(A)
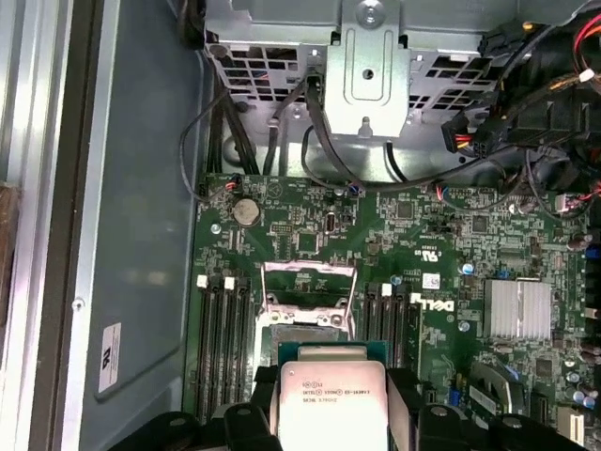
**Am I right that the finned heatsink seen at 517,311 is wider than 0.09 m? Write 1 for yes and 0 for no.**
0

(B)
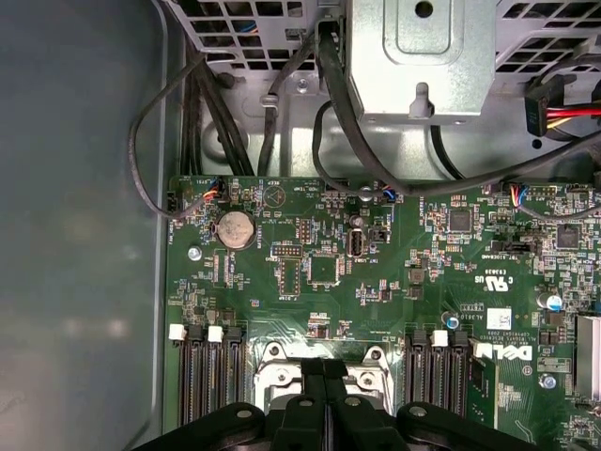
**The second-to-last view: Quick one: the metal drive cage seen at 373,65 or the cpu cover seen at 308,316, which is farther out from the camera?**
The cpu cover.

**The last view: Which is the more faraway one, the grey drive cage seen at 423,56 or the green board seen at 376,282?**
The green board.

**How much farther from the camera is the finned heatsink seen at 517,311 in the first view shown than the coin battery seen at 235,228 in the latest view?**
0.07 m.

